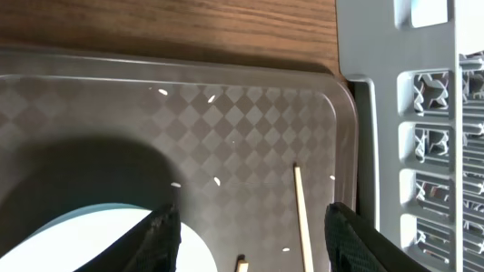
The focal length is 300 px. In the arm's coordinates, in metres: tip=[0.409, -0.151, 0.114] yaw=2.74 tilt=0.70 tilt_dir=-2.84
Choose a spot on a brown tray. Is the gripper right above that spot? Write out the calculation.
Brown tray: at (95, 125)
Where the gripper would land: (156, 160)
Gap right in the image ≈ -0.035 m
Gap up in the image ≈ 0.023 m
Image right, in the arm's axes = (cos(yaw), sin(yaw)) = (cos(2.74), sin(2.74)) = (-0.920, 0.391)
Image up, in the arm's axes = (-sin(yaw), cos(yaw)) = (-0.391, -0.920)
Move = gap right × image right + gap up × image up = -0.035 × (-0.920, 0.391) + 0.023 × (-0.391, -0.920) = (0.023, -0.035) m
New position = tip + move = (0.409, -0.151) + (0.023, -0.035) = (0.432, -0.186) m
Distance to move = √(0.023² + (-0.035)²) = 0.042 m
Lined up (within 0.02 m)? 0.042 ≥ 0.02, so no
